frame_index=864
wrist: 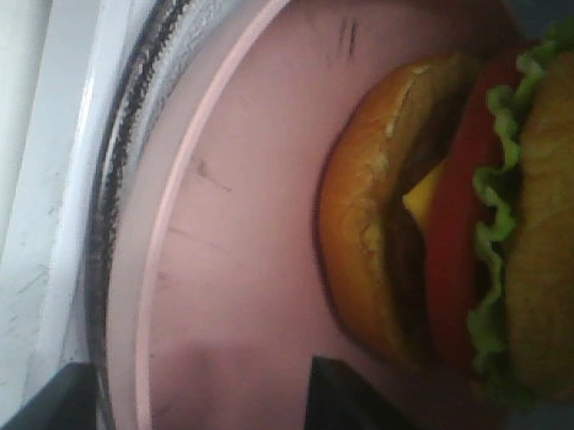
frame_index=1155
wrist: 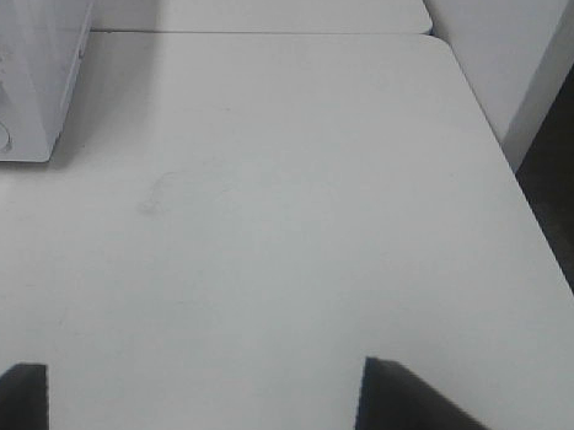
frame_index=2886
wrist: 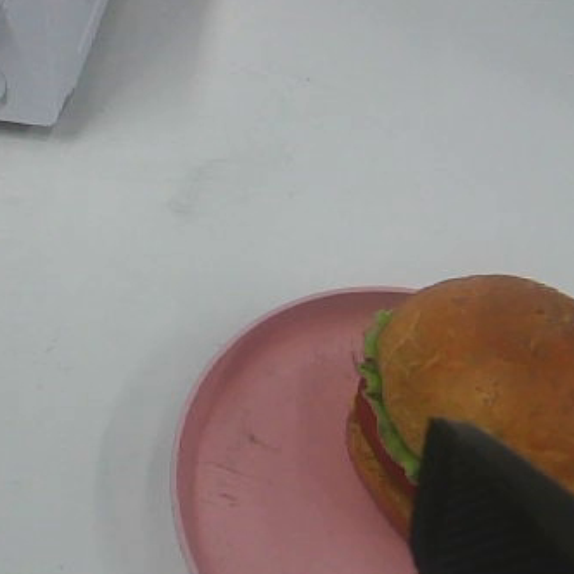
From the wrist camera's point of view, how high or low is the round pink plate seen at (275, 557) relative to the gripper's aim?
17.6cm down
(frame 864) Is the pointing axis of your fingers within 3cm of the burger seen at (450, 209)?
Nope
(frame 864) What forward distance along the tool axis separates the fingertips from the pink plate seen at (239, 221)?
Approximately 7.0cm
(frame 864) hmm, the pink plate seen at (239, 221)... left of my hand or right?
Right
